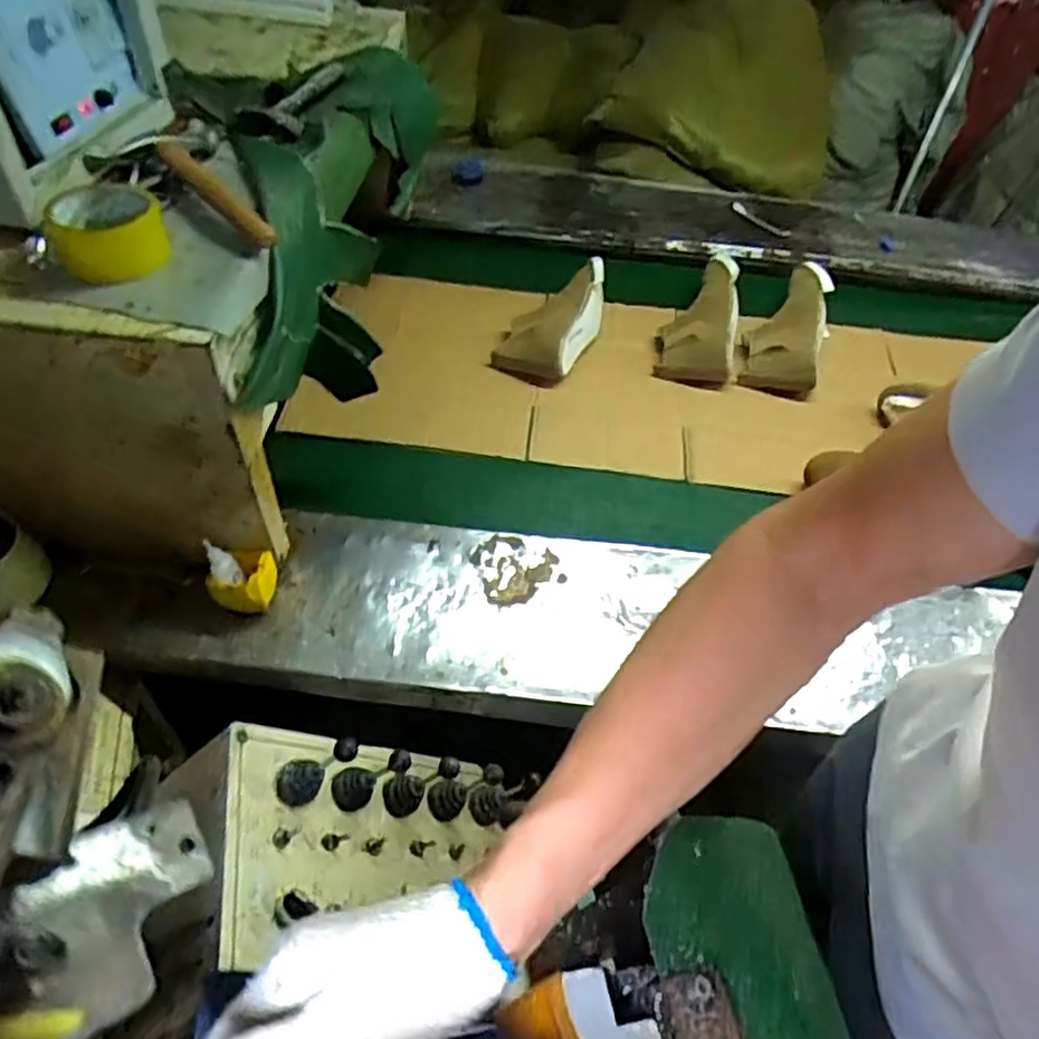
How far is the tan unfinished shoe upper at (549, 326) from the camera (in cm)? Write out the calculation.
Opposite edges: (601, 257), (510, 375)
Physical span ≈ 25.7 cm
Span in pixels = √((601 − 510)² + (375 − 257)²) = 149 px
Focal length ≈ 740 px
Depth = focal length × physical span / span in pixels = 740 × 25.7 / 149 = 127.6 cm
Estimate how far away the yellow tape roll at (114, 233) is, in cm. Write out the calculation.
Opposite edges: (43, 234), (168, 235)
Physical span ≈ 12.0 cm
Span in pixels = √((168 − 43)² + (235 − 234)²) = 125 px
Depth = focal length × physical span / span in pixels = 740 × 12.0 / 125 = 71.0 cm
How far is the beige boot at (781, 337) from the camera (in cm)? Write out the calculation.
Opposite edges: (805, 262), (776, 395)
Physical span ≈ 23.1 cm
Span in pixels = √((805 − 776)² + (395 − 262)²) = 136 px
Depth = focal length × physical span / span in pixels = 740 × 23.1 / 136 = 125.7 cm
